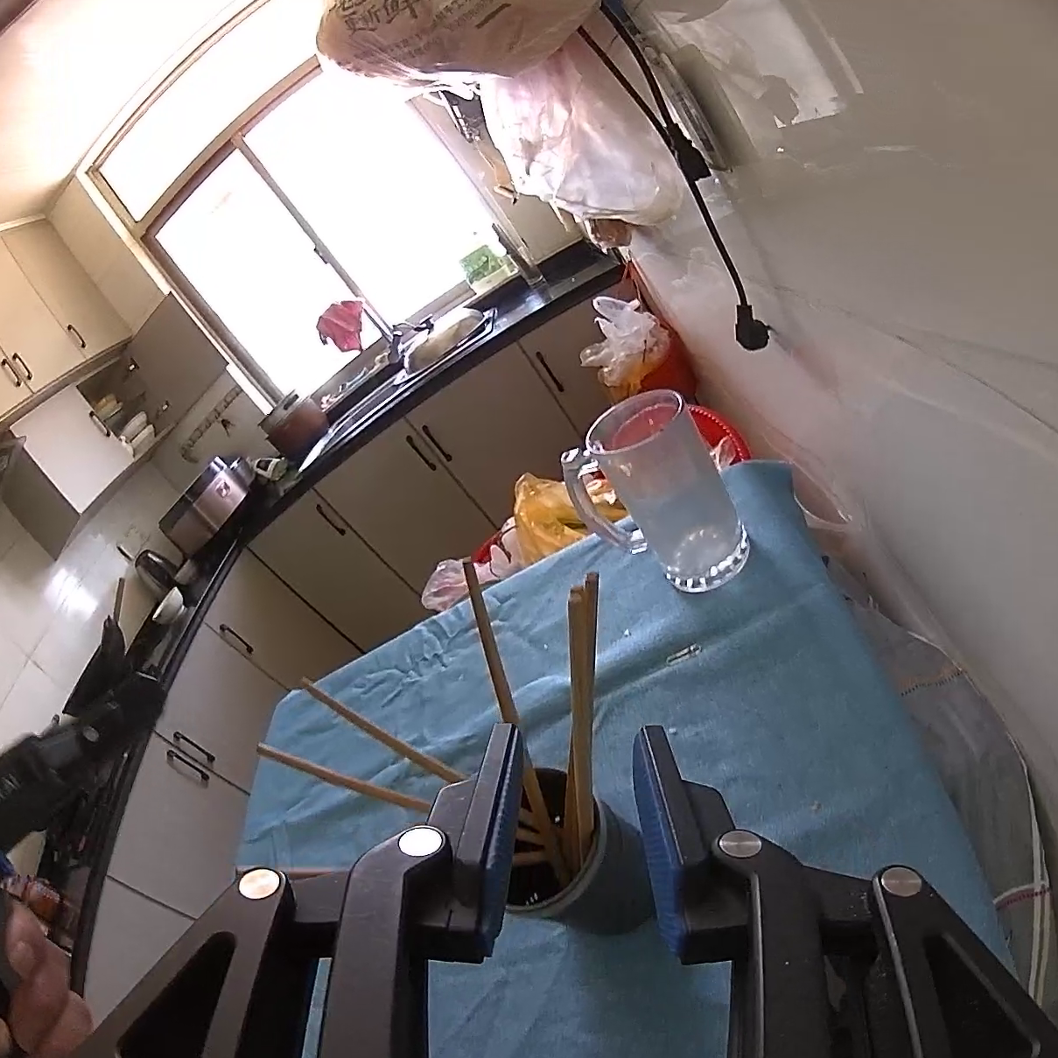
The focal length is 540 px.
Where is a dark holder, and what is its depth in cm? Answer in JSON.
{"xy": [609, 893], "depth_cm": 24.6}
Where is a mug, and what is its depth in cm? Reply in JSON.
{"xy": [648, 447], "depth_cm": 35.2}
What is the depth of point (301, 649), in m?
1.589
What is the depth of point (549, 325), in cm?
122.1
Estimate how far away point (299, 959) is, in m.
0.060
